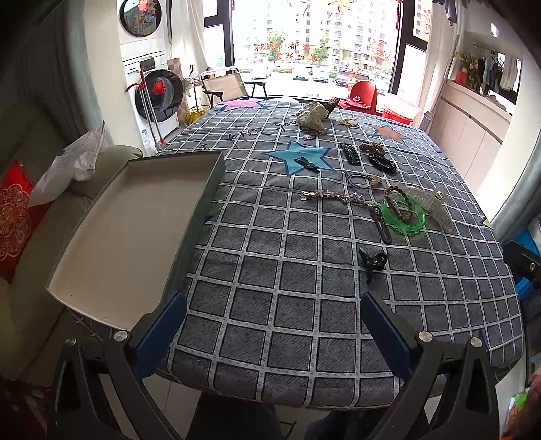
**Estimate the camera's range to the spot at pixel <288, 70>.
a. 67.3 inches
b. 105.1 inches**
a. 67.3 inches

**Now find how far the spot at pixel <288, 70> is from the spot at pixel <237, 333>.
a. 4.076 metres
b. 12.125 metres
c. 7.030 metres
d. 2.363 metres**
d. 2.363 metres

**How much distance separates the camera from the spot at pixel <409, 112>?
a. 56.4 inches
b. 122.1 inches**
a. 56.4 inches

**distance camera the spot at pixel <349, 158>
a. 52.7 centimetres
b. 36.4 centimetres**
b. 36.4 centimetres

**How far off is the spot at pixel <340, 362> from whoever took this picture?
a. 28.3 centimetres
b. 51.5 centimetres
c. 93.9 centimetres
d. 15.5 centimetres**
d. 15.5 centimetres

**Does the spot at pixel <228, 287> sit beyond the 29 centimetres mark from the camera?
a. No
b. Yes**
a. No

